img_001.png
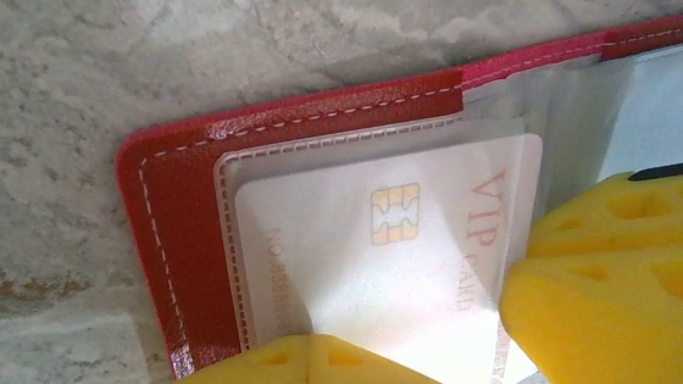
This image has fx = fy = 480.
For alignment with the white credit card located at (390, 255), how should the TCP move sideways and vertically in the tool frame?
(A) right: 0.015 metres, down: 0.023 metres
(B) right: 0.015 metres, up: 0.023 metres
(B)
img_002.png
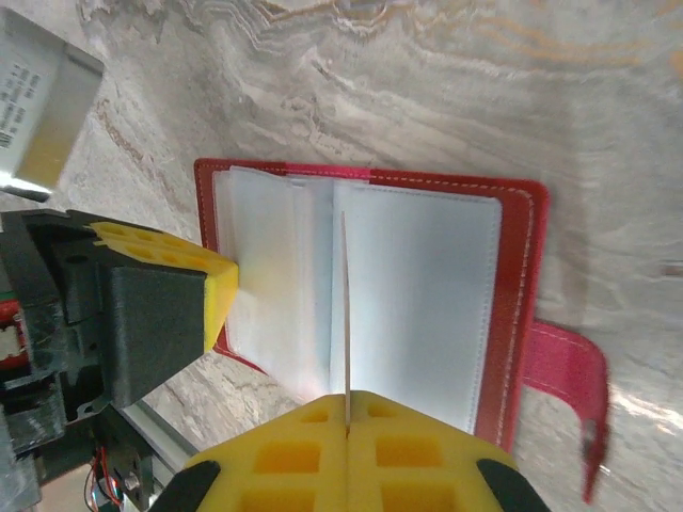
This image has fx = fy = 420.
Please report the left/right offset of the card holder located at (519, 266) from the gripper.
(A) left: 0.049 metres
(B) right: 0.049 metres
(B)
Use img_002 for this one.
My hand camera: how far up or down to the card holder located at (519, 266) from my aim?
up: 0.019 metres
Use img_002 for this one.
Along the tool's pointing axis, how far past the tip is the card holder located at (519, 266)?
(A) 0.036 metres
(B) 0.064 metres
(A)
